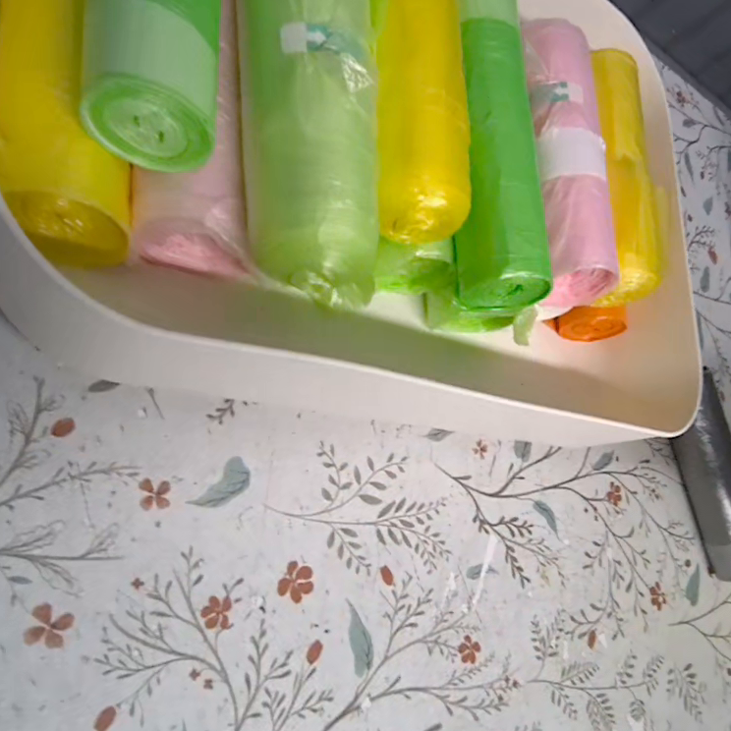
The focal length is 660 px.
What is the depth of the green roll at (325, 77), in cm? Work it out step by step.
True span ~ 4.8 cm
Edge pixels: (242, 80), (375, 76)
Span in the image = sqrt((375 - 242)**2 + (80 - 76)**2) = 133 px
Distance from the camera = focal length * true span / span in the image = 660 * 4.8 / 133 = 23.8 cm
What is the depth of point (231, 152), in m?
0.242
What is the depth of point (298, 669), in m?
0.277
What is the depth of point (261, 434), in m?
0.286
